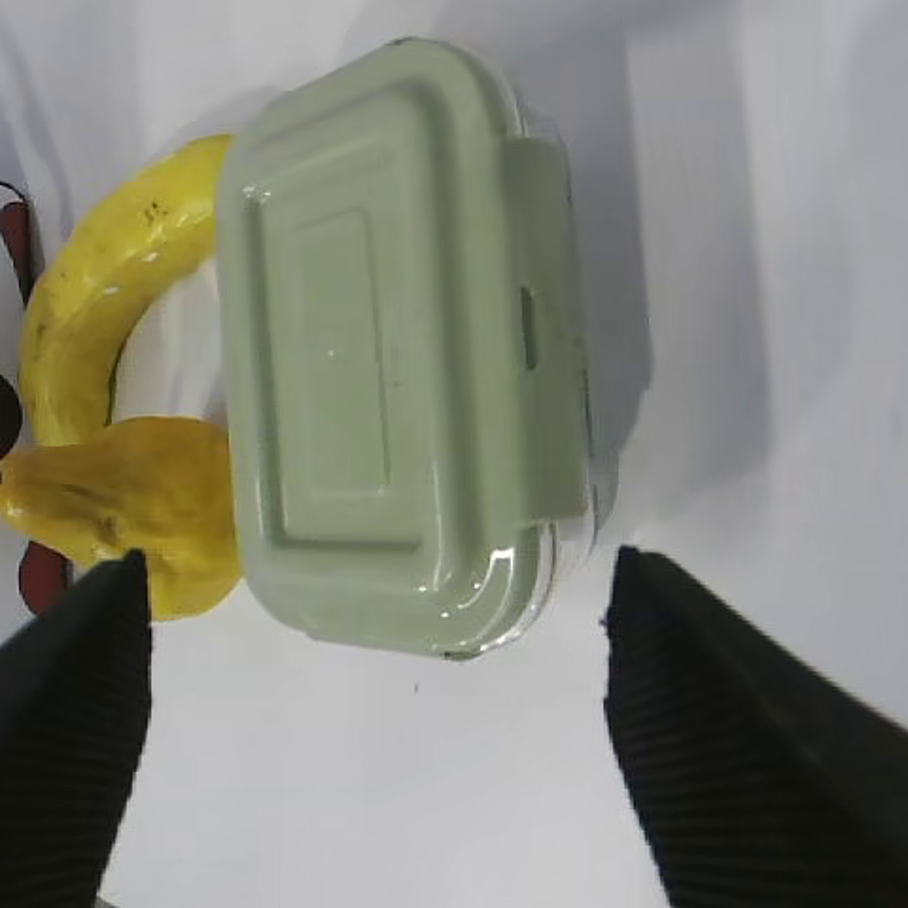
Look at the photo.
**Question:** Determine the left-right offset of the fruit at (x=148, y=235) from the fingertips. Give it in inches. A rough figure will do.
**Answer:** left by 3 inches

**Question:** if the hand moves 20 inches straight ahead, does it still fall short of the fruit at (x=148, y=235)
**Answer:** no

